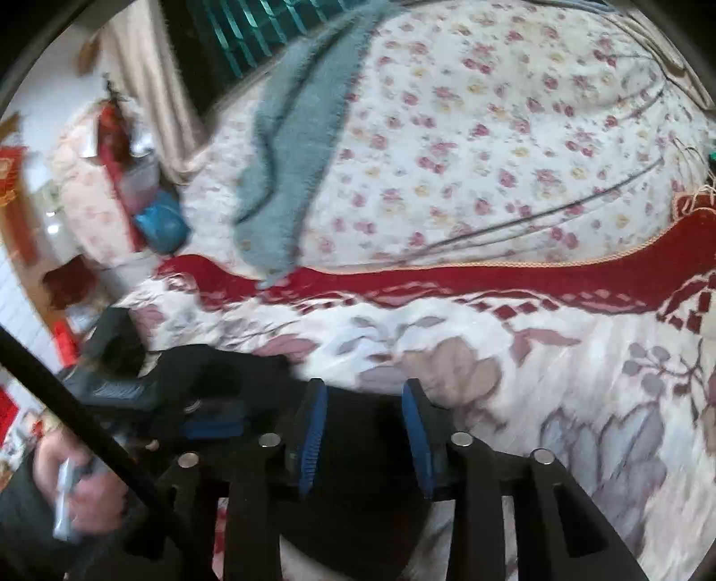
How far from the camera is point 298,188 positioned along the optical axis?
0.51 metres

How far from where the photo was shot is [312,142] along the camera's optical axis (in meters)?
0.48

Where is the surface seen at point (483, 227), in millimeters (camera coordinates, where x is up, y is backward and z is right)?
(131, -362, 181)

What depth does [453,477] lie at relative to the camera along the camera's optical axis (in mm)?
65

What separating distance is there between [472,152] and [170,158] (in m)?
1.07

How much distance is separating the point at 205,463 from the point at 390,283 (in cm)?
37.0

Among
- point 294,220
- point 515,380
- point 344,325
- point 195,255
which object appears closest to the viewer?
point 515,380

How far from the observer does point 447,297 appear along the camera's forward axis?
32.0cm

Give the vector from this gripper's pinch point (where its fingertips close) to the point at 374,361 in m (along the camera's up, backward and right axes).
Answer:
(-0.007, -0.138, 0.013)

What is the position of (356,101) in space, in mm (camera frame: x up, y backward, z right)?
(414, -412, -7)

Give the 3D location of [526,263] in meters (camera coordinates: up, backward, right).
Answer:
(0.081, -0.355, 0.249)

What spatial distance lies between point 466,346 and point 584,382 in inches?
4.53

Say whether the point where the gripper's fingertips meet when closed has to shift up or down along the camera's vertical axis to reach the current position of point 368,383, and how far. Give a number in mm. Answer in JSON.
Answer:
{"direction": "down", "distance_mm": 24}

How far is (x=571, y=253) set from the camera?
0.31 m

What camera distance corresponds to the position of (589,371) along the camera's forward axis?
0.17 metres

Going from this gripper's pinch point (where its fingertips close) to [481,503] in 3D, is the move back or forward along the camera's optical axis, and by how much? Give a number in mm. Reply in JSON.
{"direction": "back", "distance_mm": 80}

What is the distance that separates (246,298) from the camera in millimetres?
560

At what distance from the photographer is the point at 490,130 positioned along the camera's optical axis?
0.34m

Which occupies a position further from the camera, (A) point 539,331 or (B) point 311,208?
(B) point 311,208

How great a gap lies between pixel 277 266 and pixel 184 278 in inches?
11.48

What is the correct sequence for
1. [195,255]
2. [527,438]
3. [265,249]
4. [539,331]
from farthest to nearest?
1. [195,255]
2. [265,249]
3. [539,331]
4. [527,438]

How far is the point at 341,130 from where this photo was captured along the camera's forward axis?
1.482ft

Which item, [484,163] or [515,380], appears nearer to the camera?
[515,380]

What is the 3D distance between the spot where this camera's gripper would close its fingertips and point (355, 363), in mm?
149

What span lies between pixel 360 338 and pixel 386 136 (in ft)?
1.21

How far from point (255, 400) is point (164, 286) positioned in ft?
1.98

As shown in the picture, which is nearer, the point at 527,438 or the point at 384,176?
the point at 527,438
